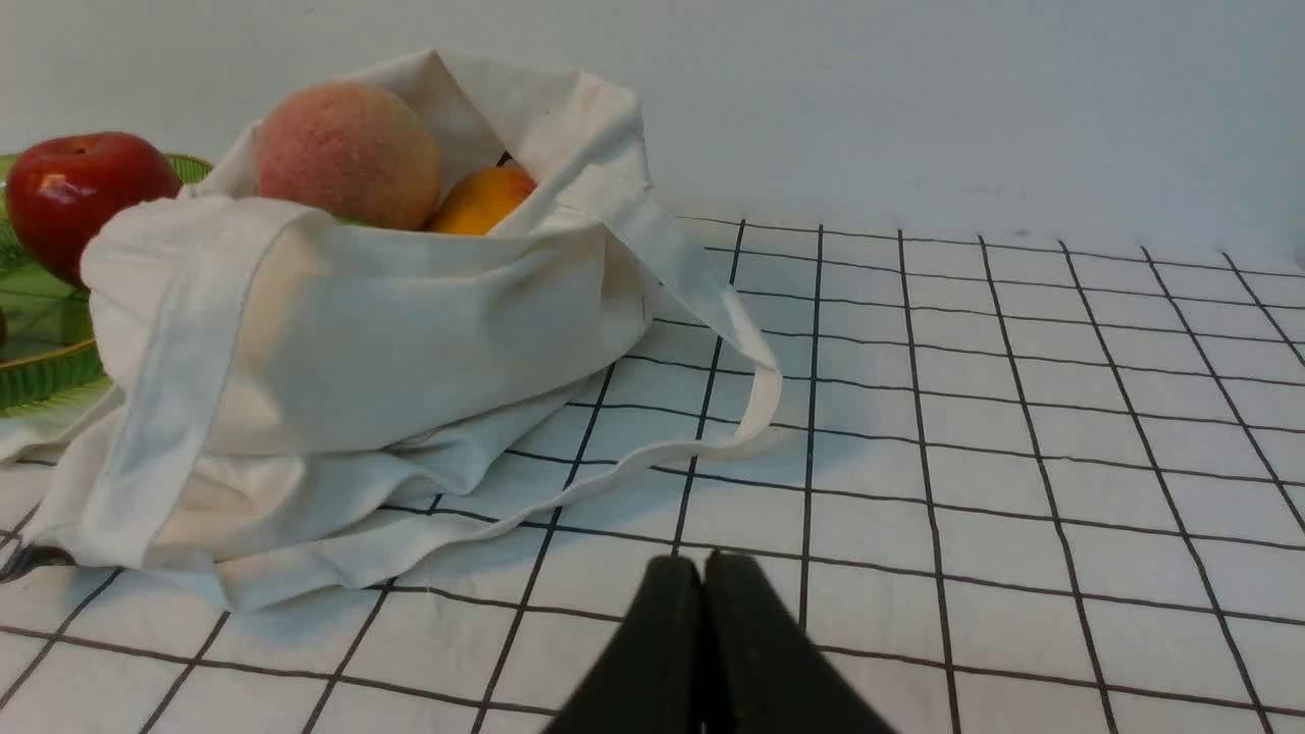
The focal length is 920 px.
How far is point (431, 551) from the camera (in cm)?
33.1
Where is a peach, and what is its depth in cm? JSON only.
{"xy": [347, 151], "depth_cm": 36.9}
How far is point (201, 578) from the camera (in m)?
0.29
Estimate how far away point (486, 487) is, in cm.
37.1
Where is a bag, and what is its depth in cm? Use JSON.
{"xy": [337, 355], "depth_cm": 31.2}
